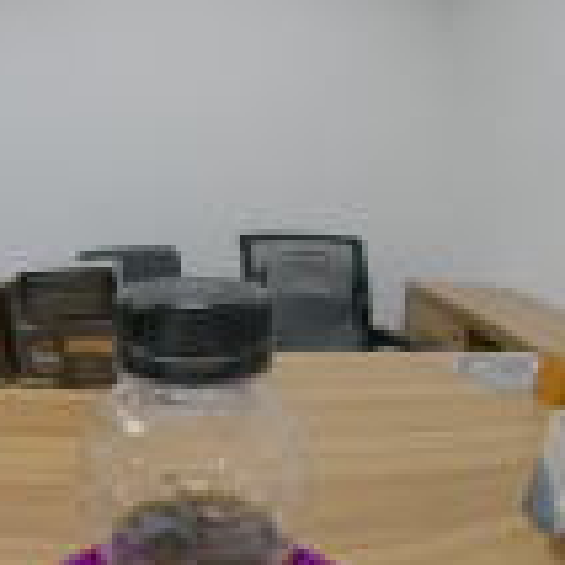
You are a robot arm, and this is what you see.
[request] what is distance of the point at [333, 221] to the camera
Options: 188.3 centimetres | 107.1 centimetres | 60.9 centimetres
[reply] 188.3 centimetres
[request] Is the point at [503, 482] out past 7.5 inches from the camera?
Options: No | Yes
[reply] Yes
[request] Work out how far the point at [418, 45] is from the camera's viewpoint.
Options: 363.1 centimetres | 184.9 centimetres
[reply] 184.9 centimetres
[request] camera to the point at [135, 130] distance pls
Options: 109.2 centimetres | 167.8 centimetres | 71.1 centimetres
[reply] 167.8 centimetres
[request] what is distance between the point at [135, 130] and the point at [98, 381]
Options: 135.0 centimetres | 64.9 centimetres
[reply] 135.0 centimetres
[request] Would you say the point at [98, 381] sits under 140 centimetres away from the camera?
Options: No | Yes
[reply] Yes
